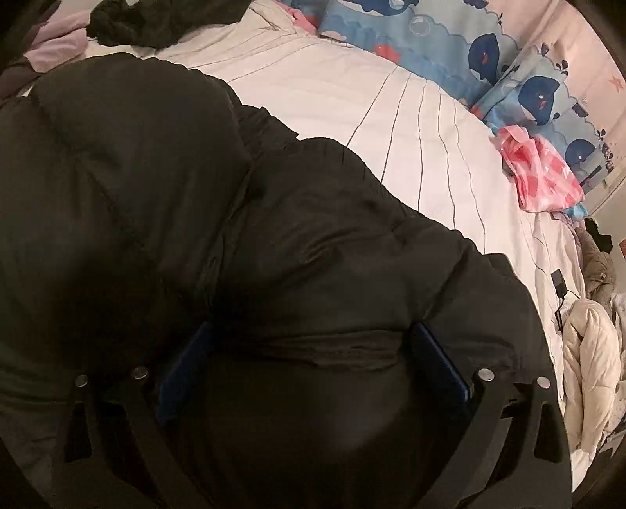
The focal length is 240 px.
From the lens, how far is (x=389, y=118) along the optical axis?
0.406 meters

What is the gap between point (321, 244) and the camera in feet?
0.395

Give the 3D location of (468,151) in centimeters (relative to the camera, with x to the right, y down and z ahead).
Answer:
(35.7, -23.7, 43.1)

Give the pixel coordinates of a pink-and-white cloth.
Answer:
[544,176]

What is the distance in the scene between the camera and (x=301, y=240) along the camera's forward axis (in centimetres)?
11.9

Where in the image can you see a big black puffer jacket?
[164,204]

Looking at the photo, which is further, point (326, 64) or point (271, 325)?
point (326, 64)

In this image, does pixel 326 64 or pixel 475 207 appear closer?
pixel 475 207

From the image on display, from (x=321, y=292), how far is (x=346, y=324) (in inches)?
0.78

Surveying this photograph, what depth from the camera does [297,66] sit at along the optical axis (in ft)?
1.404

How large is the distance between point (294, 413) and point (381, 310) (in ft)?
0.214

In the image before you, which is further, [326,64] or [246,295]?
[326,64]

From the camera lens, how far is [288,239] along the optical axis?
11.8cm

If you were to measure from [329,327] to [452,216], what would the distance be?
0.272 meters

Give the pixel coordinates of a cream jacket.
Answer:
[590,352]

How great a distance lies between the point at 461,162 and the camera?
393 mm

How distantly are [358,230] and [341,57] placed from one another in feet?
2.208

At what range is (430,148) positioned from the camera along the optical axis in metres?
0.385

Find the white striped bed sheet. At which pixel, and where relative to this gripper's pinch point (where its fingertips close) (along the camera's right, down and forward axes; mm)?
[411, 129], offset (199, -289, 282)

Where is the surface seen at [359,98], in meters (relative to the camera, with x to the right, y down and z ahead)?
(0.098, -0.324, 0.418)

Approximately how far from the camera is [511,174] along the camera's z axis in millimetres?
451
